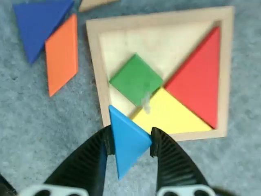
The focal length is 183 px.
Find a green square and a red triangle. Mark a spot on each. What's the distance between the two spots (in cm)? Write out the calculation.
Green square: at (136, 80), depth ≈ 16.5 cm
Red triangle: at (200, 83), depth ≈ 16.7 cm
Difference across the image ≈ 5.8 cm
Depth difference = 16.7 − 16.5 = 0.2 cm
Total distance = √(difference across the image² + depth difference²) = √(5.8² + 0.2²) = 5.8 cm
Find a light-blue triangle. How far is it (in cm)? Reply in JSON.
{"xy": [124, 153], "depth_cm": 11.8}
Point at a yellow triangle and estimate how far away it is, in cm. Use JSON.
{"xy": [169, 114], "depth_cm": 17.6}
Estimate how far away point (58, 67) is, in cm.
16.0
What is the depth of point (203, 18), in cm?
15.2
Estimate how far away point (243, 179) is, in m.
0.21
